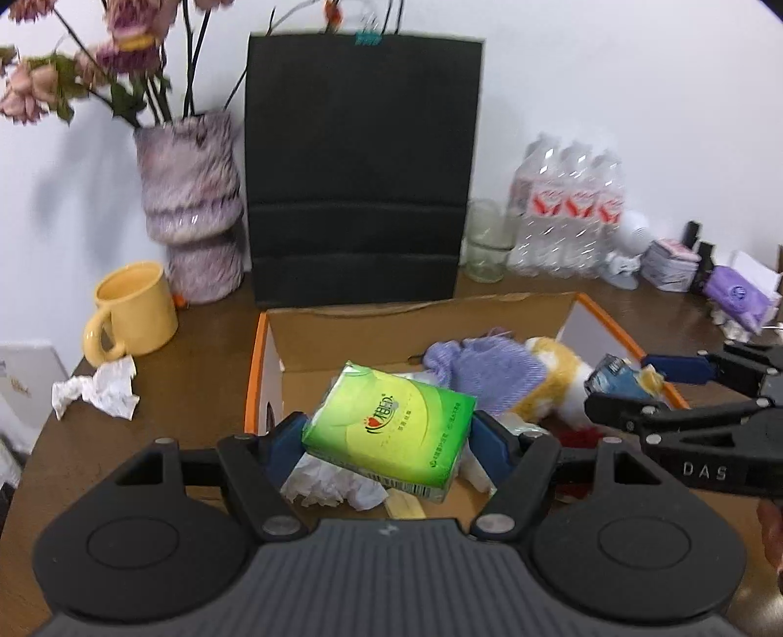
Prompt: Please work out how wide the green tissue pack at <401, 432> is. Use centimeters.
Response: 6.0

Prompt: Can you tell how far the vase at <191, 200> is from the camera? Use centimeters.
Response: 35.2

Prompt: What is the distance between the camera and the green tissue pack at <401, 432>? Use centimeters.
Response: 13.9

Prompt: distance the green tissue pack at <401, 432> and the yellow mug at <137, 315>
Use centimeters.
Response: 34.3

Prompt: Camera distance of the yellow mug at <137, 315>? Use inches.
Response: 13.0

